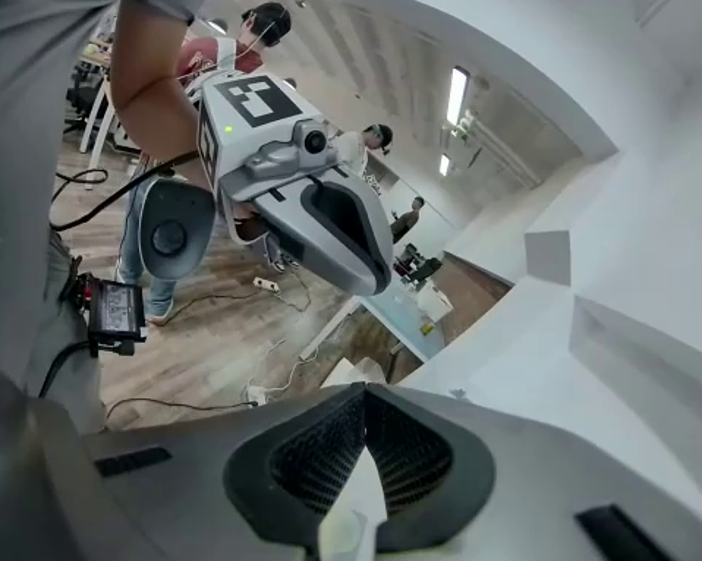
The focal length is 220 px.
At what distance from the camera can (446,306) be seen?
1.697 m

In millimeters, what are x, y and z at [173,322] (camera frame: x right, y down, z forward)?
(-1005, 237, 1066)

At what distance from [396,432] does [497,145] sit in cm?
303.6

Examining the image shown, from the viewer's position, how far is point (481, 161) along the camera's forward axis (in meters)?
3.170

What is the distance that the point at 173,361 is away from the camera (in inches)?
36.48

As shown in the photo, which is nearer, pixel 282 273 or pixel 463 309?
pixel 463 309

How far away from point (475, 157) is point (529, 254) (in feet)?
10.329

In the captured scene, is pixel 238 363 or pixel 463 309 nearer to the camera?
pixel 238 363

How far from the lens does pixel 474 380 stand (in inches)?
27.32

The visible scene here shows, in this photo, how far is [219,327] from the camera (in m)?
1.274

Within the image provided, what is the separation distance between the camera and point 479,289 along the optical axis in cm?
175.5

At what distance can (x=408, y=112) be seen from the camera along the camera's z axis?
4.031 m

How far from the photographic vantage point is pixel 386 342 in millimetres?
2553

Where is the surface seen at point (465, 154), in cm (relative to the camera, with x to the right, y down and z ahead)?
(183.0, -205.6, 305.5)

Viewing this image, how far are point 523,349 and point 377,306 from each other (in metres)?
0.788

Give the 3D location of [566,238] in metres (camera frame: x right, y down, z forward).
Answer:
(0.722, -0.146, 0.554)

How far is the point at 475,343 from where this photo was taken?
2.869 feet

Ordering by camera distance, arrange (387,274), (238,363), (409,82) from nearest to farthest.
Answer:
(387,274) → (238,363) → (409,82)

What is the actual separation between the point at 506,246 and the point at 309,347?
1.787 metres

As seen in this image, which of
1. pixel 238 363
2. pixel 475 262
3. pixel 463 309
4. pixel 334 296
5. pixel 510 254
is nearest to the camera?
pixel 238 363

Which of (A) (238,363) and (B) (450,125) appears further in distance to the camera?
(B) (450,125)

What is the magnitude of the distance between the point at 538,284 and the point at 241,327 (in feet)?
5.501

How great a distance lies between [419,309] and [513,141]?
8.535 ft
